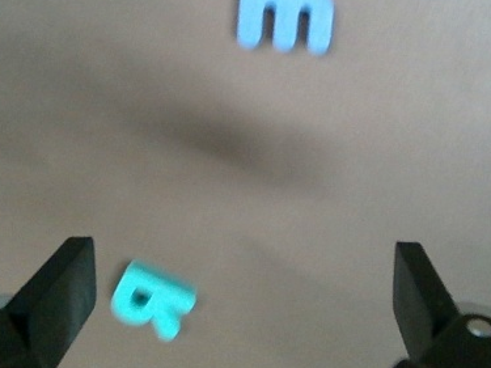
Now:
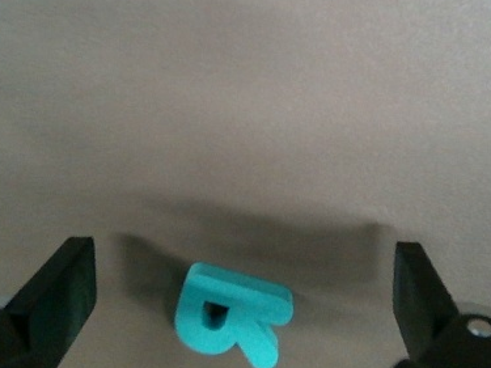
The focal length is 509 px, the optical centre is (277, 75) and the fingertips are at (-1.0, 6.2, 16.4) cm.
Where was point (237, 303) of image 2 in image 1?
[157, 293]
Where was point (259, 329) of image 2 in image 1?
[169, 311]
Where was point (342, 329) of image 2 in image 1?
[226, 315]
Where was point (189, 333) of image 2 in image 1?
[119, 309]
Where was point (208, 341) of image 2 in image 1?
[132, 316]
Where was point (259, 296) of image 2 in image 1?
[174, 290]
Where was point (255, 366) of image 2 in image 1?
[161, 335]
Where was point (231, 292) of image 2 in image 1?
[154, 285]
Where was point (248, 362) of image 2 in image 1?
[156, 332]
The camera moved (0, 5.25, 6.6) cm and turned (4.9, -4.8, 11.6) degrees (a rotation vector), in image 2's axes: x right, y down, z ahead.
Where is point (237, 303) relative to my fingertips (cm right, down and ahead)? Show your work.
In image 1: (157, 293)
Lens distortion: small
With the camera's turn undone = (157, 293) rotated by (-4.9, 4.8, -11.6) degrees = (249, 359)
Disparity in y = 359 - 303 = 56 px
Pixels from centre = 359 - 75 = 284 px
Depth = (focal length * move down - pixels from centre * move ahead) / disparity = (509 * 5.25 - 284 * 6.6) / 56 = (2672.25 - 1874.4) / 56 = 797.85 / 56 = 14.2 cm
Right of the camera = (x - centre x) * depth / focal length = (237 - 277) * 14.2 / 509 = -1.1 cm
Down from the camera = (y - centre y) * depth / focal length = (303 - 75) * 14.2 / 509 = 6.4 cm
Offset = (right, down, depth) - fingertips = (-1.1, 6.4, 14.2) - (-1.0, 6.2, 16.4) = (-0.1, 0.2, -2.2) cm
Is that point where the fingertips would close? yes
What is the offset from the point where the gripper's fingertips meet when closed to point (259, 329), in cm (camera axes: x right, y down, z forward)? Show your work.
In image 1: (169, 311)
Lens distortion: small
With the camera's turn undone = (169, 311) rotated by (-4.9, 4.8, -11.6) degrees = (264, 377)
Disparity in y = 377 - 329 = 48 px
Pixels from centre = 377 - 75 = 302 px
Depth = (focal length * move down - pixels from centre * move ahead) / disparity = (509 * 5.25 - 302 * 6.6) / 48 = (2672.25 - 1993.2) / 48 = 679.05 / 48 = 14.1 cm
Right of the camera = (x - centre x) * depth / focal length = (259 - 277) * 14.1 / 509 = -0.5 cm
Down from the camera = (y - centre y) * depth / focal length = (329 - 75) * 14.1 / 509 = 7.0 cm
Offset = (right, down, depth) - fingertips = (-0.5, 7.0, 14.1) - (-1.0, 6.2, 16.4) = (0.5, 0.8, -2.3) cm
Is that point where the fingertips would close? yes
